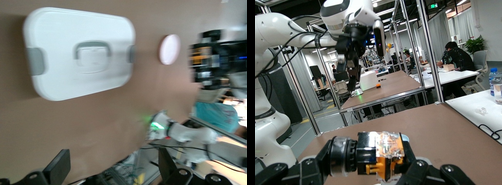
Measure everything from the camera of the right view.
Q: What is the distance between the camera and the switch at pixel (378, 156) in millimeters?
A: The distance from the camera to the switch at pixel (378, 156) is 125 millimetres.
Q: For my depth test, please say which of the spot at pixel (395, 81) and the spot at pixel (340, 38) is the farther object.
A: Of the spot at pixel (395, 81) and the spot at pixel (340, 38), the one with the larger depth is the spot at pixel (395, 81).
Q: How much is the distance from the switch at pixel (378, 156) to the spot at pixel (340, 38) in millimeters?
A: The straight-line distance between the switch at pixel (378, 156) and the spot at pixel (340, 38) is 341 millimetres.
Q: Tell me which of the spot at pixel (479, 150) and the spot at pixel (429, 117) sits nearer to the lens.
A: For the spot at pixel (479, 150) versus the spot at pixel (429, 117), closer to the camera is the spot at pixel (479, 150).
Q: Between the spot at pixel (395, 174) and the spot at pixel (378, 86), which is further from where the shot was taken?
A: Between the spot at pixel (378, 86) and the spot at pixel (395, 174), the greater distance from the camera belongs to the spot at pixel (378, 86).
